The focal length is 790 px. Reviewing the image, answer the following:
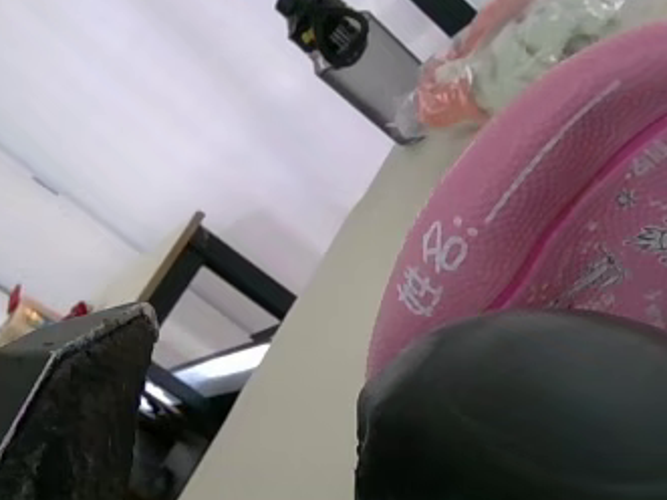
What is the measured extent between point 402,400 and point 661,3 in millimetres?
552

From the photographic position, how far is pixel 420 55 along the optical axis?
106.6cm

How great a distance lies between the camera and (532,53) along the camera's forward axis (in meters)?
0.58

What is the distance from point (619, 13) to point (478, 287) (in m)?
0.39

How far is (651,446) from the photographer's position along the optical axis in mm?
64

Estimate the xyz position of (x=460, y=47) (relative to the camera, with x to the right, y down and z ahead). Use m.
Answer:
(0.113, -0.180, 0.705)

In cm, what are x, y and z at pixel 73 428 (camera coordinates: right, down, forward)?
(-2.5, 1.7, 7.4)

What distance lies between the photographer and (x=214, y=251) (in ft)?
4.85

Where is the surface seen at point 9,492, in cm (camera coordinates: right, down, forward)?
(-2.6, 1.9, 6.2)

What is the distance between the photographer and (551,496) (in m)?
0.06

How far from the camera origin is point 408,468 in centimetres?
6.7

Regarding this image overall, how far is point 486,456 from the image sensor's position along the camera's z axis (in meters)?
0.06

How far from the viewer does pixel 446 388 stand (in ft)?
0.23

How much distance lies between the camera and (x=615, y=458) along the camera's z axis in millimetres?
63

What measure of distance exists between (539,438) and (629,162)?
0.526 feet

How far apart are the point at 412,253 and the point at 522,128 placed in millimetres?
51
